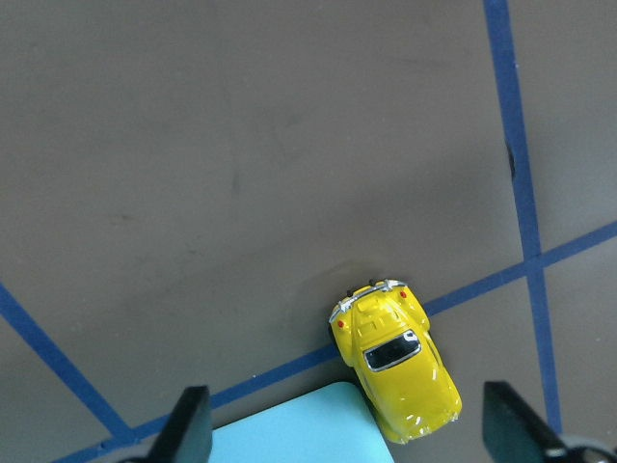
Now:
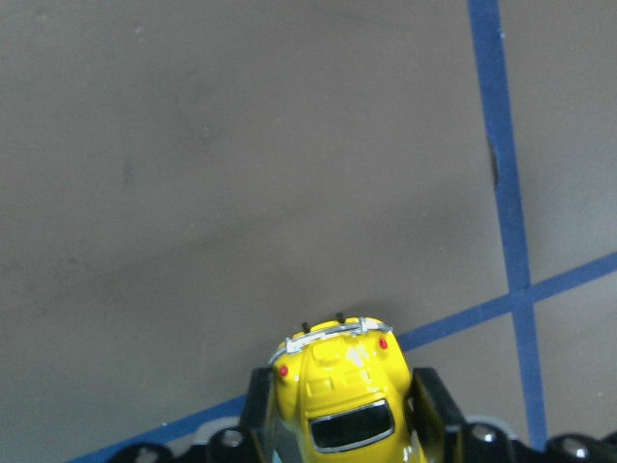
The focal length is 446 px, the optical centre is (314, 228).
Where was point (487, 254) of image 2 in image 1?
[506, 231]
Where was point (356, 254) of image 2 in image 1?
[404, 236]
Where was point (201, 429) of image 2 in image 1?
[283, 379]
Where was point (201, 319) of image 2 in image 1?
[286, 293]
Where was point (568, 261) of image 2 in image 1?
[570, 234]
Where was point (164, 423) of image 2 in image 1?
[254, 376]
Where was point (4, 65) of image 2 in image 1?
[148, 110]
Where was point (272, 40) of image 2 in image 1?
[344, 80]
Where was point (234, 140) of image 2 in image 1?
[314, 155]
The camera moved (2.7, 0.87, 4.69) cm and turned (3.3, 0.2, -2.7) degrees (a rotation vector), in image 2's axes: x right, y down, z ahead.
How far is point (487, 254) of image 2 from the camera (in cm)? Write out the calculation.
Same point in image 1: (506, 231)
Lens distortion: small
Without the rotation = (506, 231) rotated by (-3.3, -0.2, 2.7) degrees = (504, 266)
Disparity in x = 504 - 487 = 17 px
Pixels from centre = 504 - 314 = 190 px
Depth = (focal length · move right - pixels from centre · move ahead) / disparity = (446 · 2.7 - 190 · 4.69) / 17 = (1204.2 - 891.1) / 17 = 313.1 / 17 = 18.4 cm
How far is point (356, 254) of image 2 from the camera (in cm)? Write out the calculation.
Same point in image 1: (404, 236)
Lens distortion: small
Without the rotation = (404, 236) rotated by (-3.3, -0.2, 2.7) degrees = (402, 266)
Disparity in x = 402 - 356 = 46 px
Pixels from centre = 402 - 314 = 88 px
Depth = (focal length · move right - pixels from centre · move ahead) / disparity = (446 · 2.7 - 88 · 4.69) / 46 = (1204.2 - 412.72) / 46 = 791.48 / 46 = 17.2 cm
